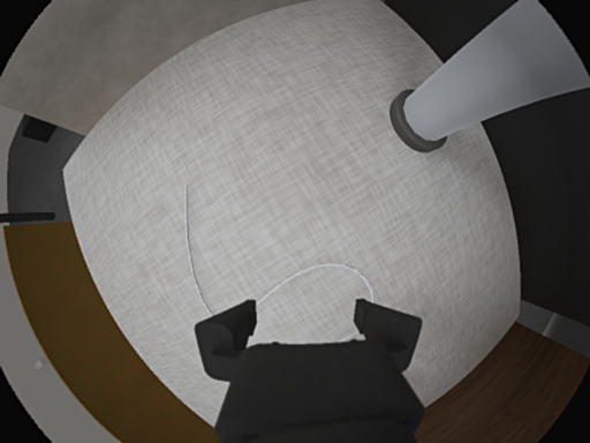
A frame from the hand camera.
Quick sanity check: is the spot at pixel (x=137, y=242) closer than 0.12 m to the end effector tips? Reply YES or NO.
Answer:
NO.
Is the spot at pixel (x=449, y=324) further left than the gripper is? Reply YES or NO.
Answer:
NO.
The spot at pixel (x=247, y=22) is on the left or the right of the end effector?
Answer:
left
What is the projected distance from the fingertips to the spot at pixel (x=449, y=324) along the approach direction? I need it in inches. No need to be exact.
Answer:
4
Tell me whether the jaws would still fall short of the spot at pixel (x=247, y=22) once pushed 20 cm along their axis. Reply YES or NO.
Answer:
NO.
